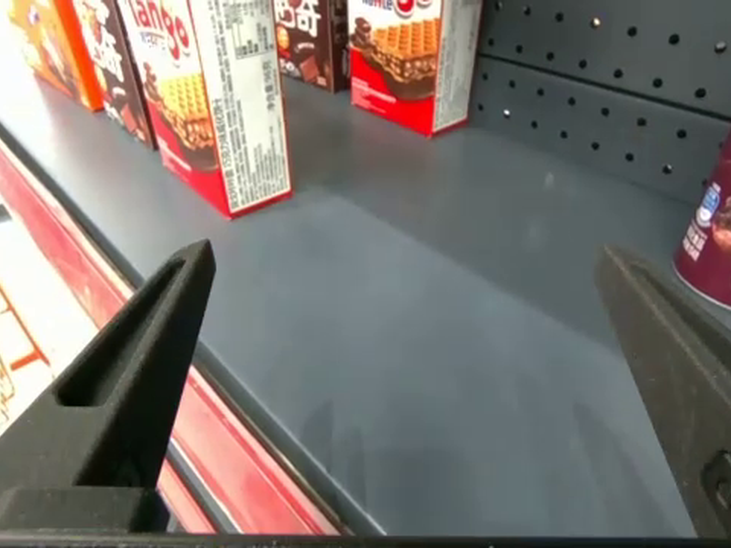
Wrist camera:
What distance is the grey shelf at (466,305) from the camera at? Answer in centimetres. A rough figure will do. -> Estimated at 24 centimetres.
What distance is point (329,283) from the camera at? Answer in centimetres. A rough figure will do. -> Estimated at 26 centimetres.
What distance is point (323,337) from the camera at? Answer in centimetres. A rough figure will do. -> Estimated at 23 centimetres.
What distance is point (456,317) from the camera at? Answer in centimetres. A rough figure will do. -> Estimated at 24 centimetres.
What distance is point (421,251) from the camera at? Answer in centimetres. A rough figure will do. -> Estimated at 27 centimetres.
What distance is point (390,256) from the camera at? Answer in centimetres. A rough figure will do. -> Estimated at 27 centimetres.
